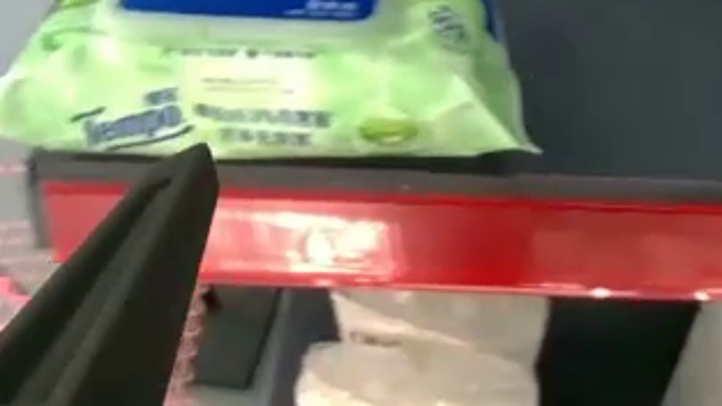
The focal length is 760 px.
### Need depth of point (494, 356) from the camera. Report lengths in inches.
21.4 in

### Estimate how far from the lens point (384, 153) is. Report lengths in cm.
28.4 cm

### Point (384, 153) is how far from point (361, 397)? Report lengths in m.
0.284 m

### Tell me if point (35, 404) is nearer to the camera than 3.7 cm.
no

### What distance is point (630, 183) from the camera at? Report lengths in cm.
28.2 cm

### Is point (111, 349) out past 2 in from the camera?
yes

